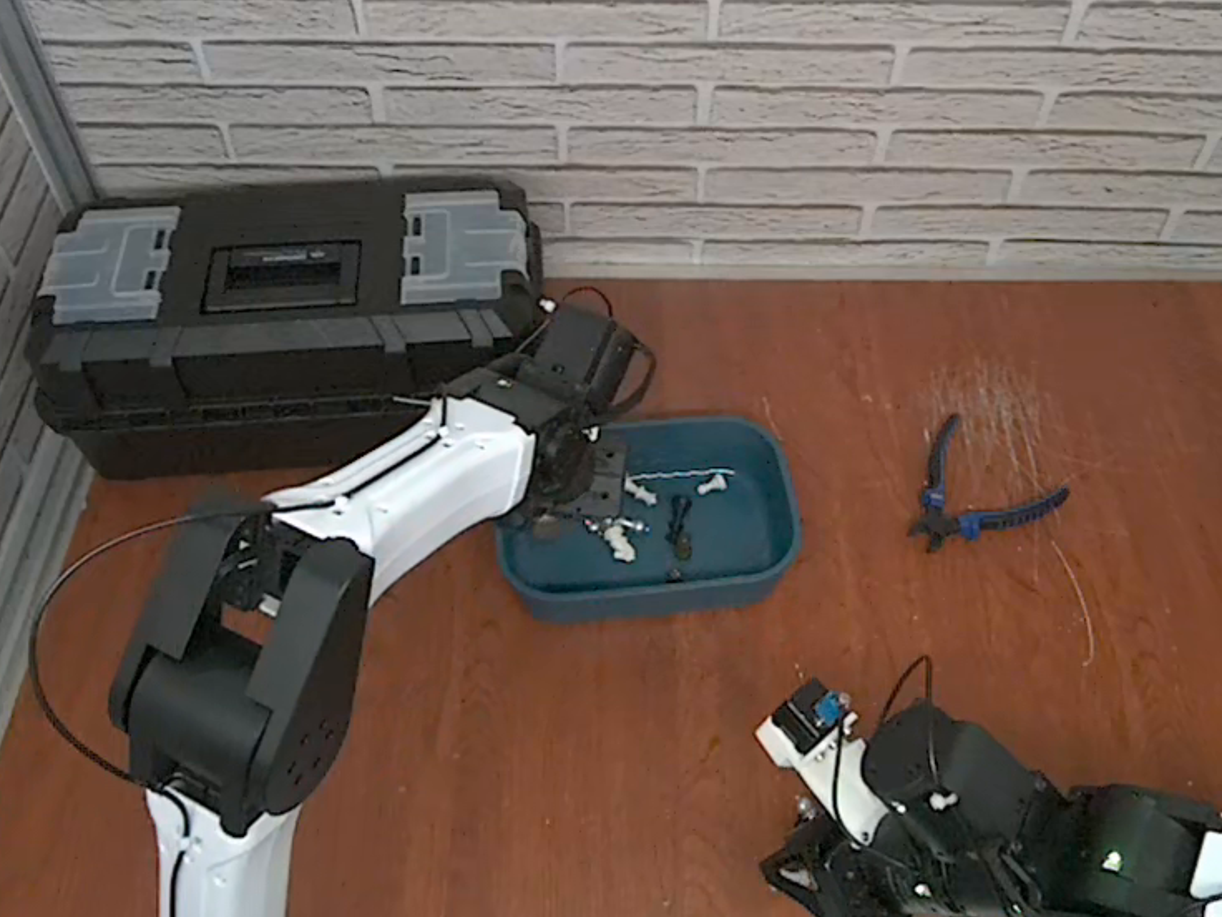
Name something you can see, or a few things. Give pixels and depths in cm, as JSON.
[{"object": "blue handled pliers", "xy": [935, 524], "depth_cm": 103.2}]
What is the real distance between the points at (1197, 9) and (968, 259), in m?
0.326
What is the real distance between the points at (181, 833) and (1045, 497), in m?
0.770
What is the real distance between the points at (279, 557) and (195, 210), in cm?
56.8
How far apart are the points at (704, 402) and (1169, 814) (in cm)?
60.9
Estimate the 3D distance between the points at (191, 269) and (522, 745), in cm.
46.6
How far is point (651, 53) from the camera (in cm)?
107.6
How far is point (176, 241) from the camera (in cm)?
100.7
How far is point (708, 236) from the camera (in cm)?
124.3
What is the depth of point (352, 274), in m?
0.980
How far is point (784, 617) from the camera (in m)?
0.992
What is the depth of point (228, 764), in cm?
52.4
